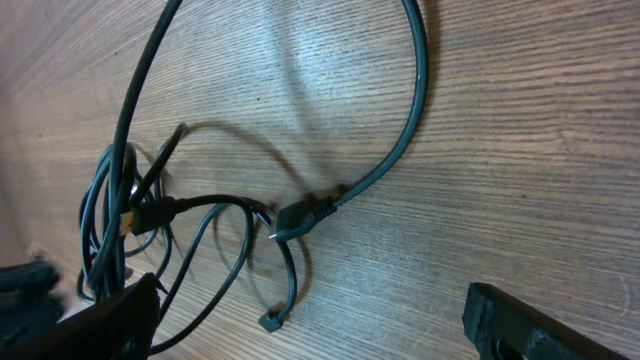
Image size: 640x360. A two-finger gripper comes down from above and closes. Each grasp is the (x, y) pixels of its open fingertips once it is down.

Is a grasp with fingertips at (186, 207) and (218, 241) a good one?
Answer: No

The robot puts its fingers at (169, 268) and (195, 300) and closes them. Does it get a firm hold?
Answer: No

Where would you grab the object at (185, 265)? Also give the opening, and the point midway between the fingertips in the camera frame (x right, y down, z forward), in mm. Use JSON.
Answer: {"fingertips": [[178, 238], [206, 272]], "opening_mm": 46, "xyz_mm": [-119, 72, 308]}

